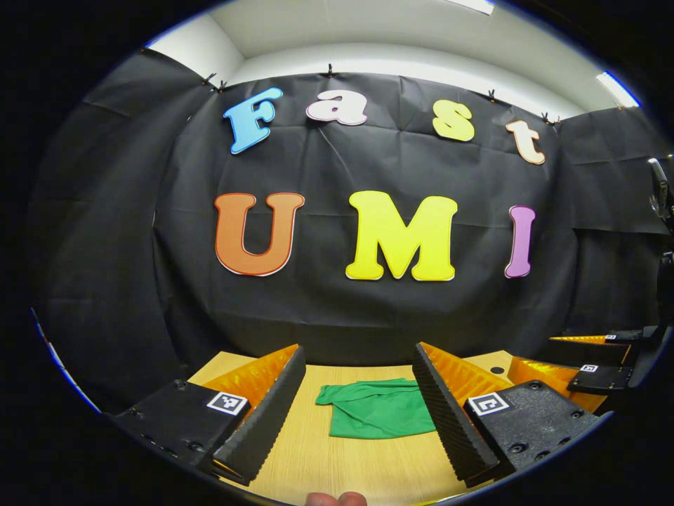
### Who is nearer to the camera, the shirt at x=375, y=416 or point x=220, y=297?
The shirt at x=375, y=416

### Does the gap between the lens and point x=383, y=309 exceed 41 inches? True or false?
False

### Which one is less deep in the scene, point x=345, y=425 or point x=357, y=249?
Point x=345, y=425

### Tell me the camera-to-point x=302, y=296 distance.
Approximately 26.1 inches

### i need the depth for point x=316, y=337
Approximately 25.9 inches

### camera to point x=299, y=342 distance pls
Approximately 26.0 inches

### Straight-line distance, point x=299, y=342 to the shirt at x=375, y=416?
Approximately 14.3 inches

